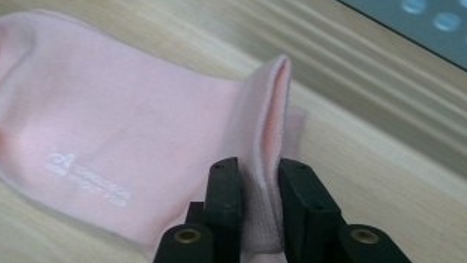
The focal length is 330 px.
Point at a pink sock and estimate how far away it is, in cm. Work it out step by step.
Location: (104, 127)
Edge pixels: (89, 222), (124, 44)
Size in pixels = √((124 - 89)² + (222 - 44)²) = 181 px
True size ≈ 8.1 cm
Distance = focal length × true size / size in pixels = 330 × 8.1 / 181 = 14.8 cm
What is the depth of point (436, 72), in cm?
15.1
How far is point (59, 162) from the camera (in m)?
0.135
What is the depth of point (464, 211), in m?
0.143
